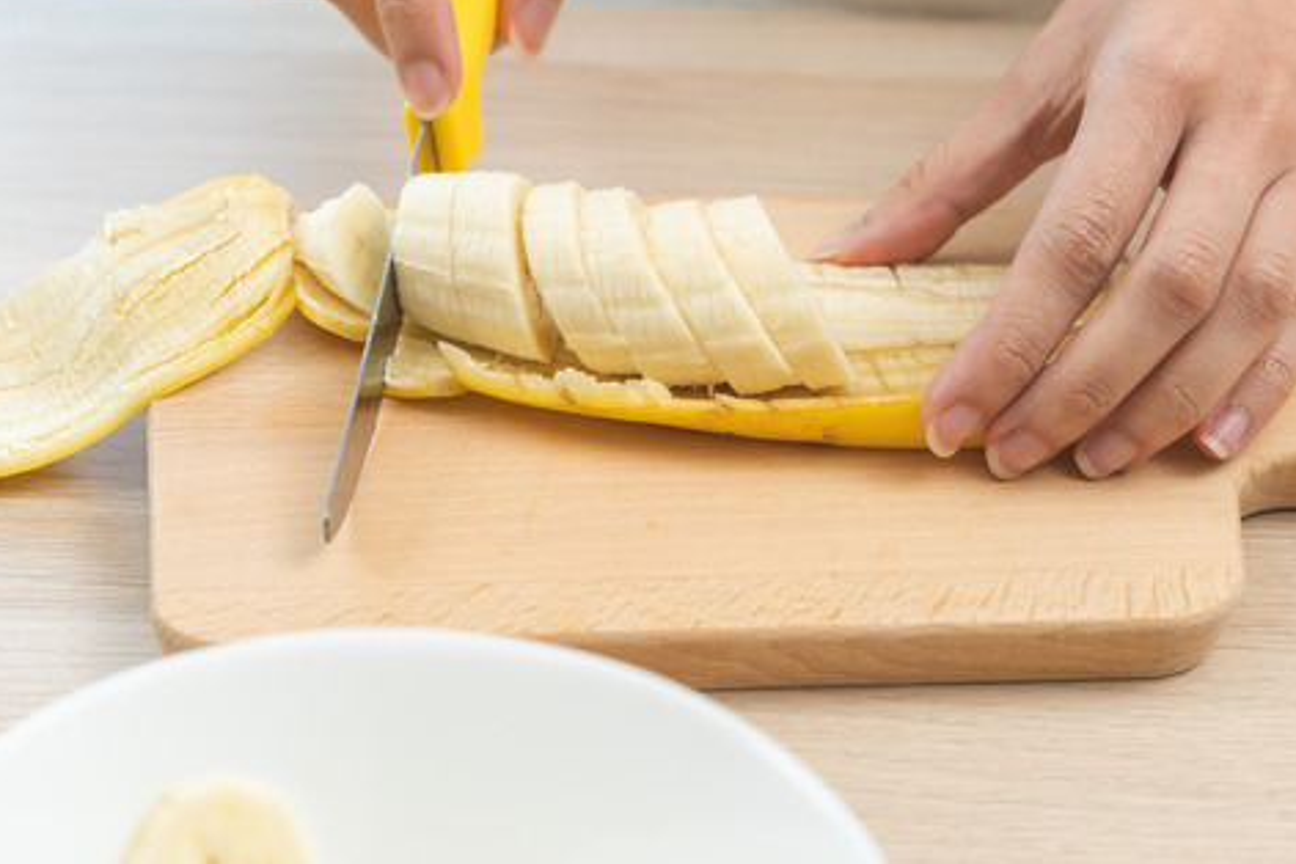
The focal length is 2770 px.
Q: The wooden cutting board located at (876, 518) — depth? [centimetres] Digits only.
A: 59.6
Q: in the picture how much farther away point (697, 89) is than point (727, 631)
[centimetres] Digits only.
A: 20.4
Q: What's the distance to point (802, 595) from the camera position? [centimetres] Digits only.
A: 56.9
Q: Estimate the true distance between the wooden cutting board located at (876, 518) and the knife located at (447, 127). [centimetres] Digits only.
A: 14.0
